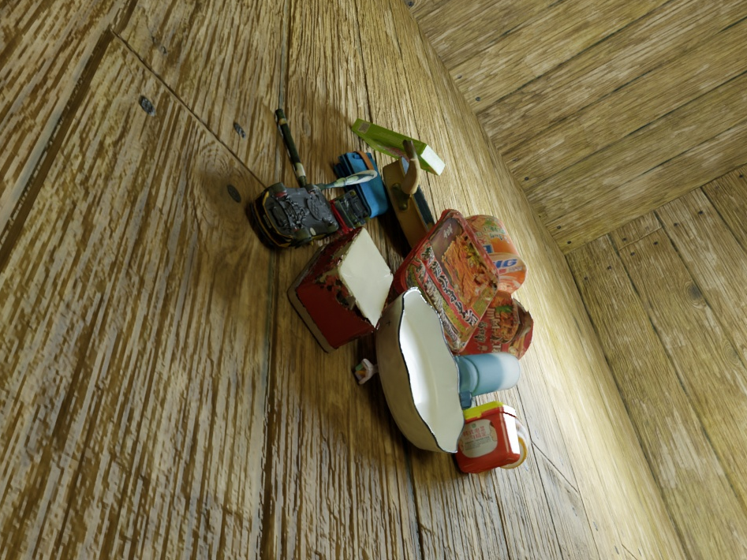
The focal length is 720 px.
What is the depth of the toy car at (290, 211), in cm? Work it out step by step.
Edges: (260, 231), (328, 199)
Physical size across the line of sight ~ 8.5 cm
Size in pixels = sqrt((328 - 260)**2 + (231 - 199)**2) = 75 px
Depth = focal length * physical size / size in pixels = 720 * 8.5 / 75 = 81.6 cm
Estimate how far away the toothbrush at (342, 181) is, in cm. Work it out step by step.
Edges: (317, 189), (378, 173)
Physical size across the line of sight ~ 8.8 cm
Size in pixels = sqrt((378 - 317)**2 + (189 - 173)**2) = 63 px
Depth = focal length * physical size / size in pixels = 720 * 8.8 / 63 = 100.6 cm
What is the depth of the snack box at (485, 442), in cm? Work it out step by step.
Edges: (489, 402), (488, 470)
Physical size across the line of sight ~ 9.3 cm
Size in pixels = sqrt((489 - 488)**2 + (470 - 402)**2) = 68 px
Depth = focal length * physical size / size in pixels = 720 * 9.3 / 68 = 98.5 cm
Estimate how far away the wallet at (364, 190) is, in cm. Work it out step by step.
Edges: (350, 151), (372, 218)
Physical size across the line of sight ~ 10.9 cm
Size in pixels = sqrt((372 - 350)**2 + (218 - 151)**2) = 71 px
Depth = focal length * physical size / size in pixels = 720 * 10.9 / 71 = 110.5 cm
